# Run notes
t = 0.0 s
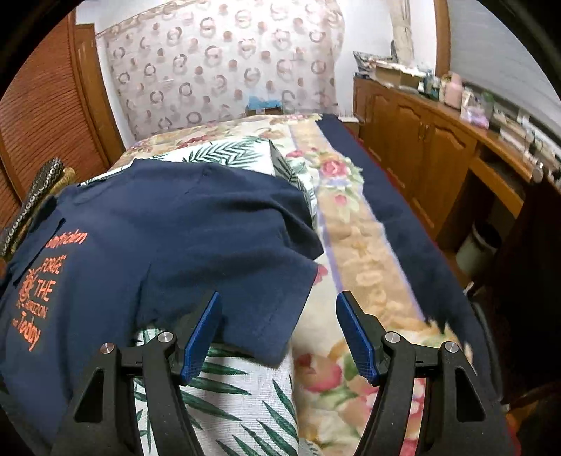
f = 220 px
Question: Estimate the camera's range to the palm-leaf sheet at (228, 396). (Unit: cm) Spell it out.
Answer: nine centimetres

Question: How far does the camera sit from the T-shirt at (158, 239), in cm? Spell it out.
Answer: sixteen centimetres

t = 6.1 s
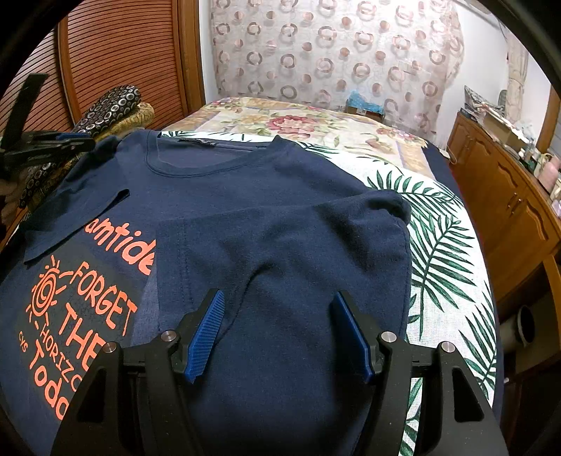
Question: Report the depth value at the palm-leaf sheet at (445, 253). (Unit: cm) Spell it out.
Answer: fifteen centimetres

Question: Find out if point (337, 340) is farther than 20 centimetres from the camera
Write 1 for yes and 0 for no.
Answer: 0

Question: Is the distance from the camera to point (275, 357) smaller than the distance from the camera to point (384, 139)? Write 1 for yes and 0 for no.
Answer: 1

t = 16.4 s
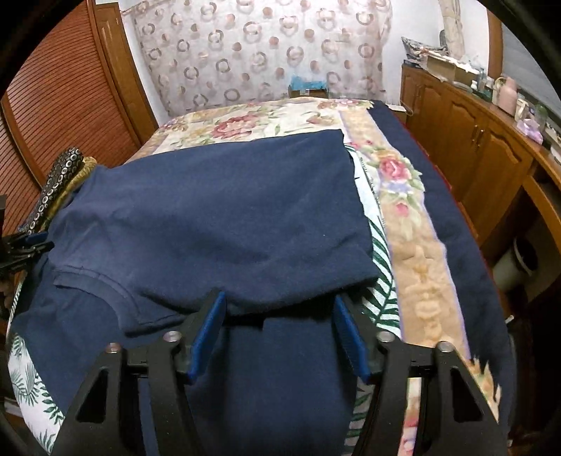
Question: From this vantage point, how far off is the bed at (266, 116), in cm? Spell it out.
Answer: one hundred five centimetres

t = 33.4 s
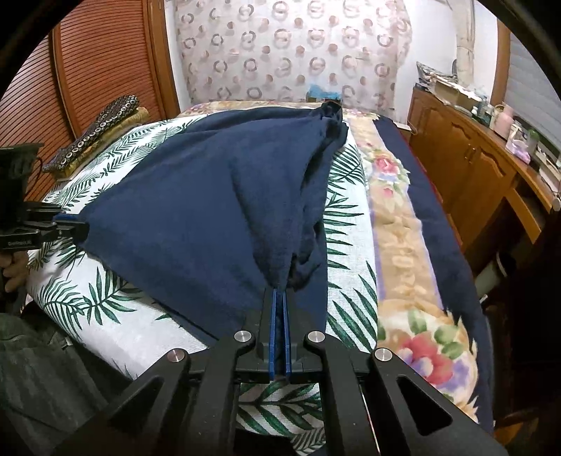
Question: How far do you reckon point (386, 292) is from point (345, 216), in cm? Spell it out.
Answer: thirty-one centimetres

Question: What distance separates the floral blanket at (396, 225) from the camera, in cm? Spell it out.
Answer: fifty-four centimetres

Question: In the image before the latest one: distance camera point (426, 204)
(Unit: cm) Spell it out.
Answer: fifty-six centimetres

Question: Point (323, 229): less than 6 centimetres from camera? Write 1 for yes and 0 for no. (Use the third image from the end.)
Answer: 0

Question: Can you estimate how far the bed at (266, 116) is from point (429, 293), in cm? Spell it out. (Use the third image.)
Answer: one hundred ten centimetres

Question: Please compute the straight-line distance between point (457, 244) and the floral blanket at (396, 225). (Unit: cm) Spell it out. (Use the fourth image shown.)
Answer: twenty-five centimetres

